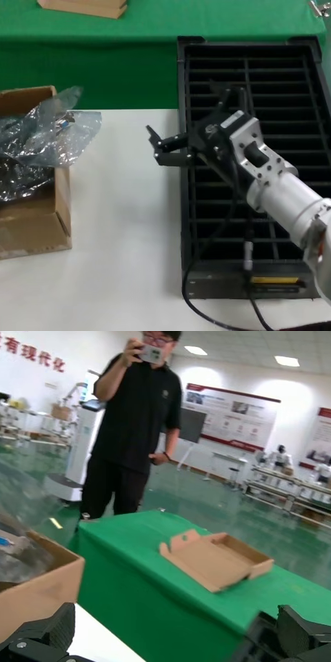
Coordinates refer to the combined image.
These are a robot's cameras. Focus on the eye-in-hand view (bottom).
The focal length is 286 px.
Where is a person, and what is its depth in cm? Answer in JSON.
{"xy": [132, 422], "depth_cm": 163.8}
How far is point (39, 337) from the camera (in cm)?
600.2
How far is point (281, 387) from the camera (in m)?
7.45
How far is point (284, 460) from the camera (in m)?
6.71
